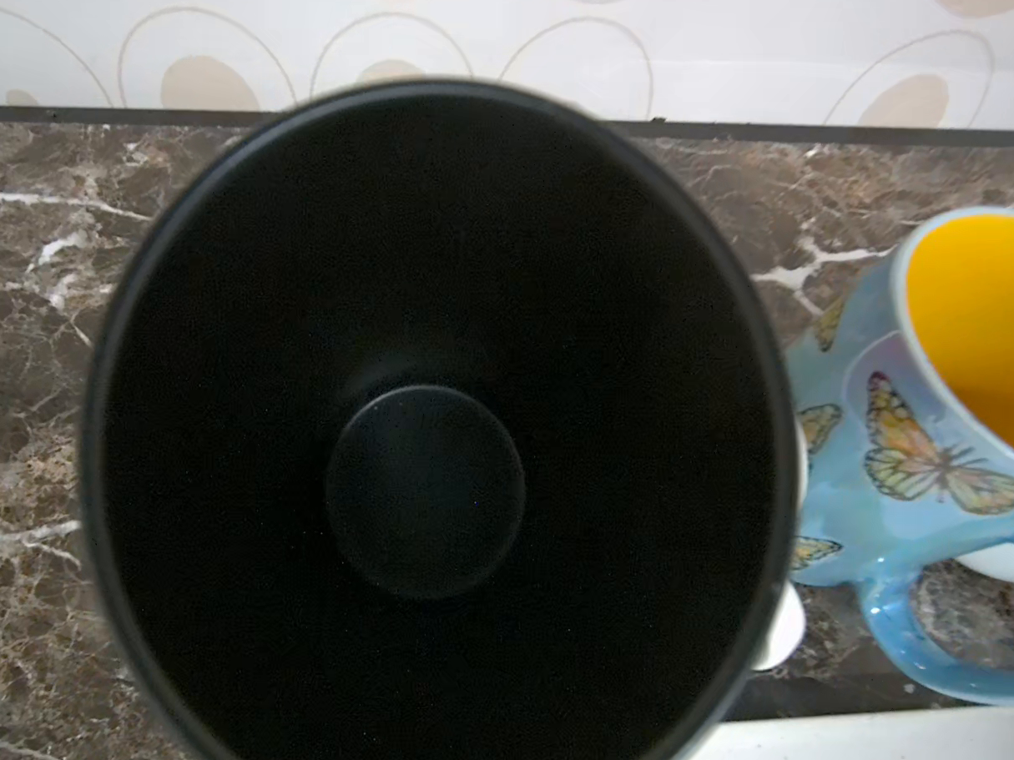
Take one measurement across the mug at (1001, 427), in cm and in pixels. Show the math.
Actual size ~ 13.9 cm
Opposite edges: (1001, 208), (1001, 703)
Size in the image = 703 - 208 = 495 px
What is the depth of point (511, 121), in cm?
7.9
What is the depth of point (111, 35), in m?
0.310
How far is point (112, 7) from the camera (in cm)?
30.0
